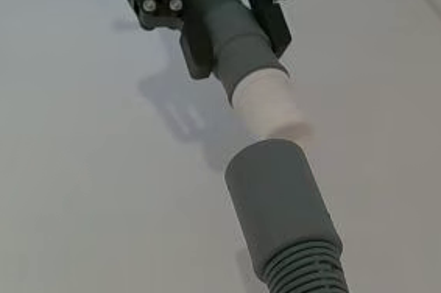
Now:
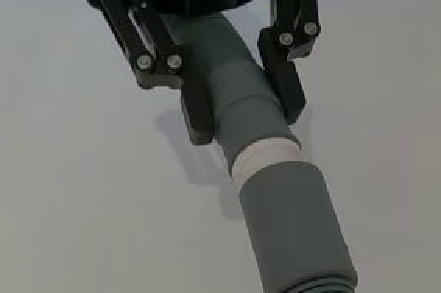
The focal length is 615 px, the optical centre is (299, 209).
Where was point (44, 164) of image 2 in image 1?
[8, 149]
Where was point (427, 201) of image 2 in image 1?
[381, 199]
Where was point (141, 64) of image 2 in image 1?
moved
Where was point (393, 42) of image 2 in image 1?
[353, 47]
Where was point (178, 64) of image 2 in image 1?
moved
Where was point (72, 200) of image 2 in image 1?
[35, 184]
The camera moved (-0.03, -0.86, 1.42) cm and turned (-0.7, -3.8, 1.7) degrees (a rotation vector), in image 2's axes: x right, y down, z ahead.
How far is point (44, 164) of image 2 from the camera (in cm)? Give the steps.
In image 1: (8, 149)
Lens distortion: small
Without the rotation = (8, 149) rotated by (0.7, 3.8, -1.7) degrees = (54, 151)
Shift in y = 151 - 164 = -13 px
Pixels from centre = 151 - 209 = -58 px
Depth = (focal length * move down - pixels from centre * move ahead) / shift = (615 * (-0.86) - (-58) * 1.42) / (-13) = (-528.9 - (-82.36)) / (-13) = -446.54 / (-13) = 34.3 cm
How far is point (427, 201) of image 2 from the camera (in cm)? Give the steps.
In image 1: (381, 199)
Lens distortion: small
Without the rotation = (381, 199) rotated by (0.7, 3.8, -1.7) degrees = (423, 188)
Shift in y = 188 - 201 = -13 px
Pixels from centre = 188 - 209 = -21 px
Depth = (focal length * move down - pixels from centre * move ahead) / shift = (615 * (-0.86) - (-21) * 1.42) / (-13) = (-528.9 - (-29.82)) / (-13) = -499.08 / (-13) = 38.4 cm
